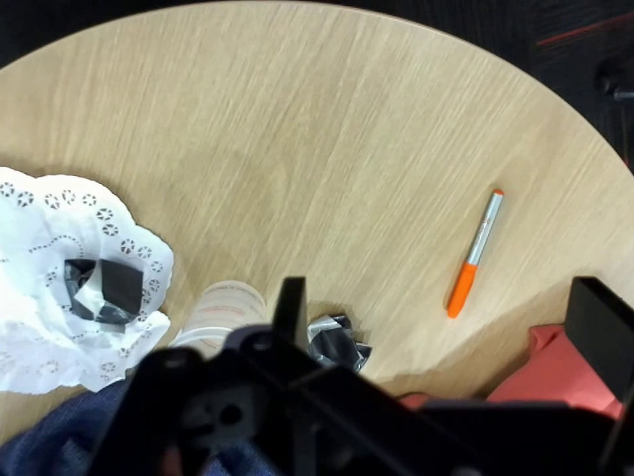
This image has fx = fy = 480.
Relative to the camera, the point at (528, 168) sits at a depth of 43.6 cm.
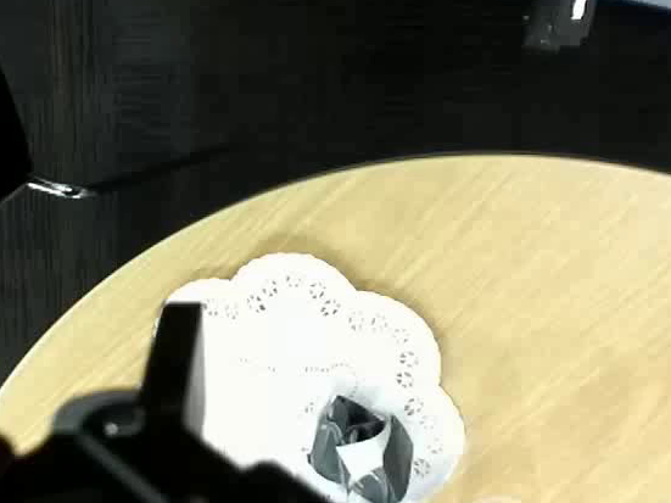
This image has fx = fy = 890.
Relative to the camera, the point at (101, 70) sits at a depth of 137.8 cm.
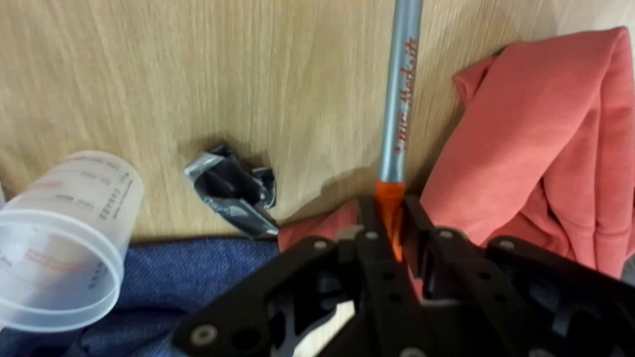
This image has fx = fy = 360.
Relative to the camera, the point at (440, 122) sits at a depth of 32.3 cm.
